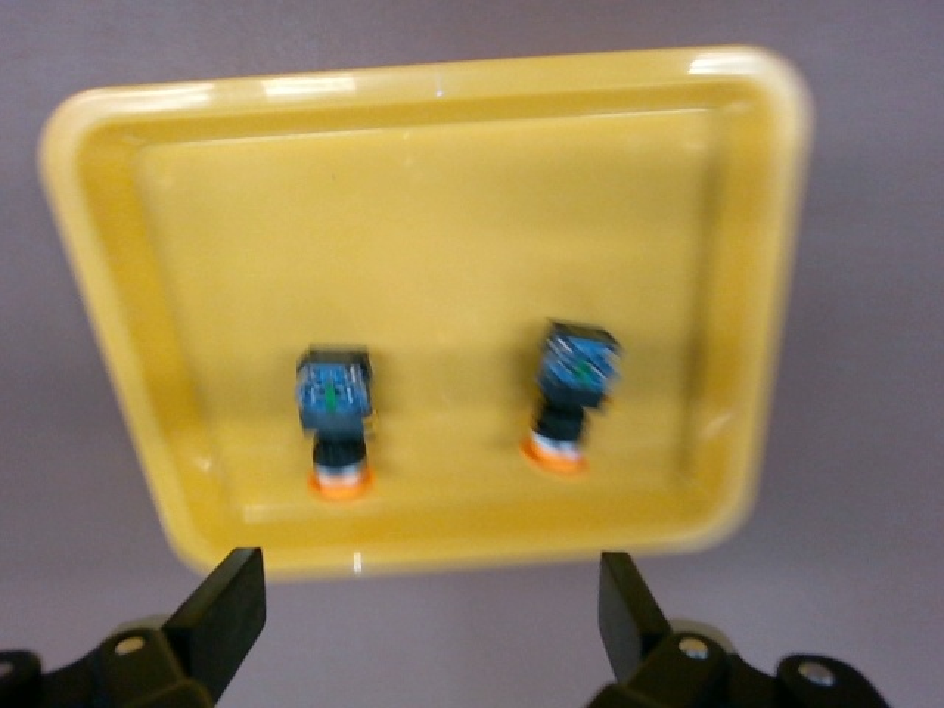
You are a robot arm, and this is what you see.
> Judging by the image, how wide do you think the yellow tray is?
Approximately 34.0 centimeters
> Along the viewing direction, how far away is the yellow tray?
Approximately 28.6 centimeters
